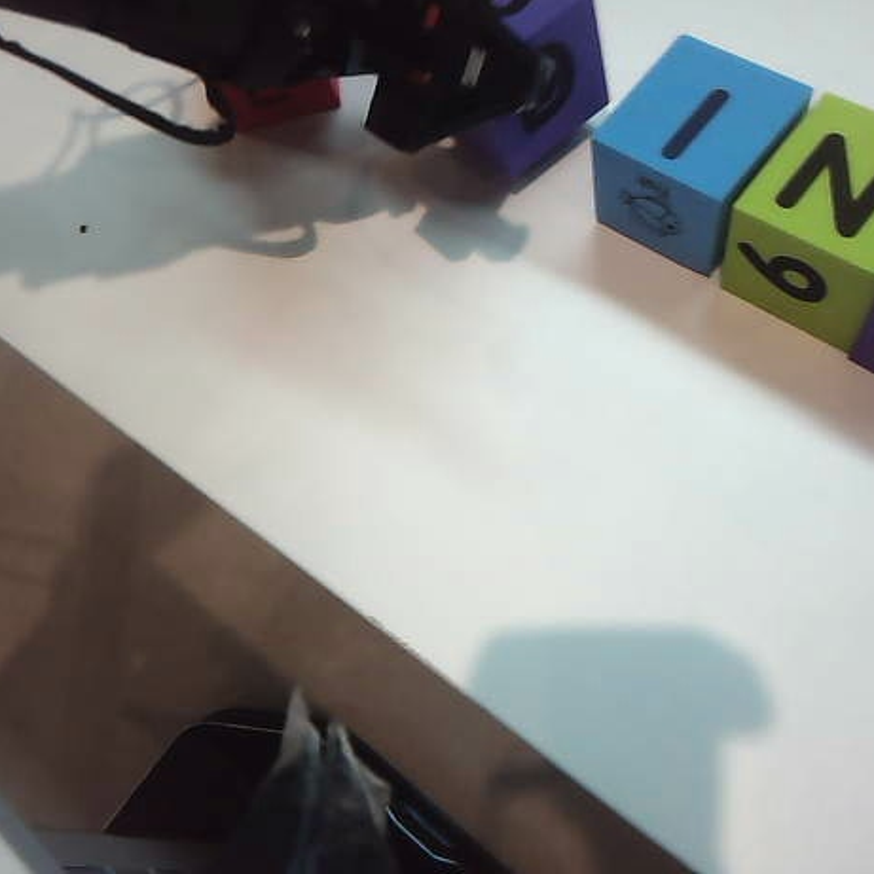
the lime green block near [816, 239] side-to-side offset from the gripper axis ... right: 12.9 cm
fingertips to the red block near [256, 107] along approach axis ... 34.0 cm
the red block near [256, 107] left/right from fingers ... left: 6.2 cm
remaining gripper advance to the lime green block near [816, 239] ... 18.9 cm
